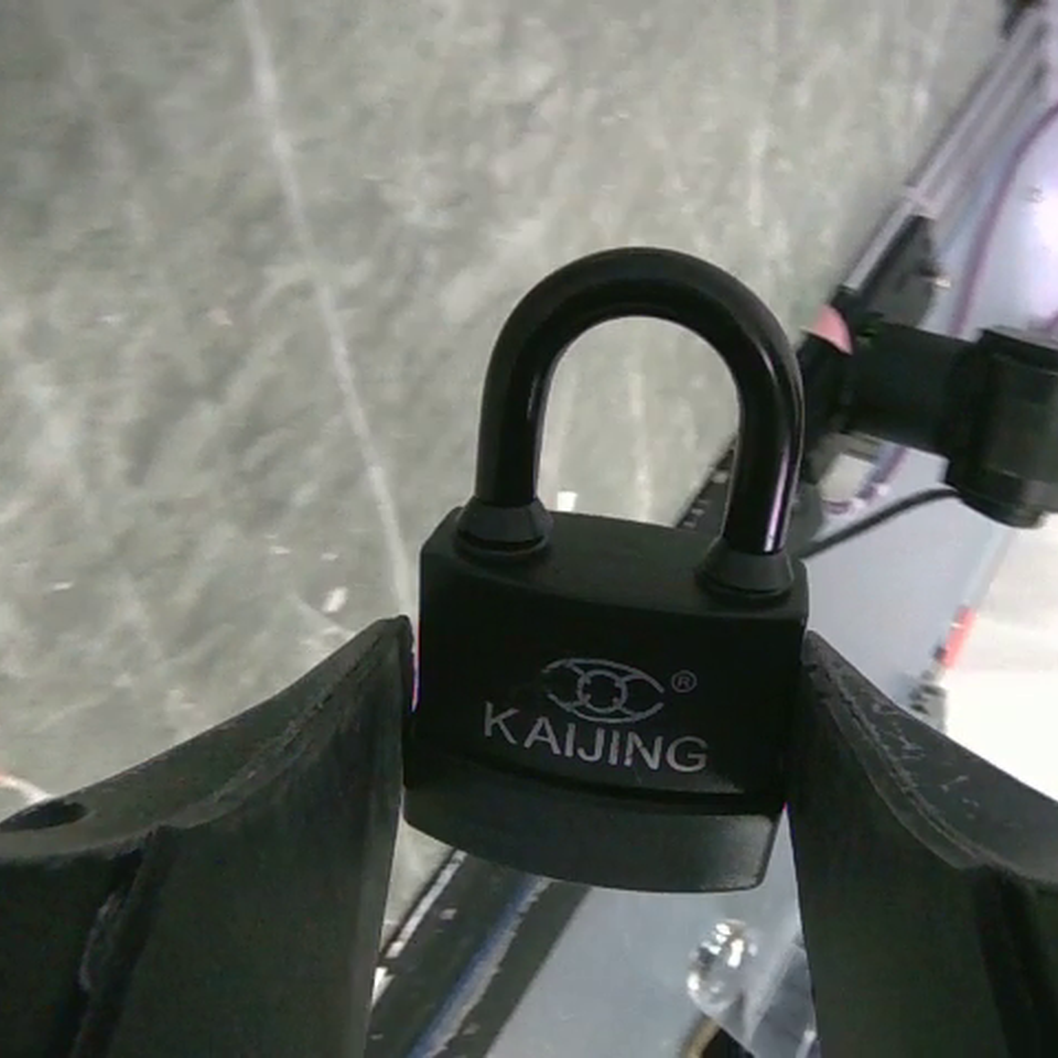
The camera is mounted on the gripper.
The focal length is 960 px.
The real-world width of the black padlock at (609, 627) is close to 0.051 m.
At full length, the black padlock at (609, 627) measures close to 0.086 m.
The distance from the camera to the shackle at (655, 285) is 0.114 m.
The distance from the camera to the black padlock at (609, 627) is 0.121 m.
